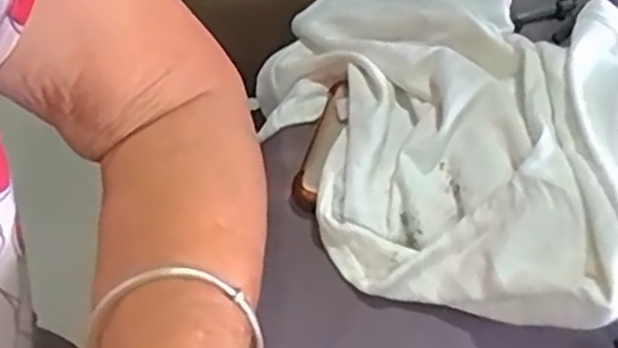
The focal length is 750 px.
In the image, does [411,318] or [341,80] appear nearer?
[411,318]

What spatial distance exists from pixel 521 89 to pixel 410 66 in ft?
0.184

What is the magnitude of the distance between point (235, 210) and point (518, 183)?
0.345ft

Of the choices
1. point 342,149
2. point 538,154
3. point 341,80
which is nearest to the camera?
point 538,154

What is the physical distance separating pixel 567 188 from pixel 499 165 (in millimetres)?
34

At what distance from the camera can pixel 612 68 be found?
30.2 cm

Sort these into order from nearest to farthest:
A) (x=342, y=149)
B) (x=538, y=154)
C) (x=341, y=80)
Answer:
(x=538, y=154) < (x=342, y=149) < (x=341, y=80)

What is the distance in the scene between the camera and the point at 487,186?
29.5cm

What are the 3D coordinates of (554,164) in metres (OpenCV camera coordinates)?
(0.092, -0.003, 0.277)

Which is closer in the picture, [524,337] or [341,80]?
[524,337]

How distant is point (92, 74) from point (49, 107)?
0.030m

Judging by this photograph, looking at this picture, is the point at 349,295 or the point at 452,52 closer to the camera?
the point at 349,295

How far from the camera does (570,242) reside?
10.29 inches

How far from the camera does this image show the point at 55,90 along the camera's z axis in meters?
0.275

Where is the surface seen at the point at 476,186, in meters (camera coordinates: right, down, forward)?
(0.067, 0.005, 0.299)

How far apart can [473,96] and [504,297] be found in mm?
91

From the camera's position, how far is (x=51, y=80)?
26.9 cm

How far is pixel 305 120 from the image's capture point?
36.7cm

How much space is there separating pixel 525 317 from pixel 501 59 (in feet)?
0.389

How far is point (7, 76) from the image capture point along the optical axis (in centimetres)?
26.1

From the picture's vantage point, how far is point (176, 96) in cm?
29.2

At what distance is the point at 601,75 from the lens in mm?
298

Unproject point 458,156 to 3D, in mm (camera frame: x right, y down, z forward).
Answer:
(62, -7, 311)
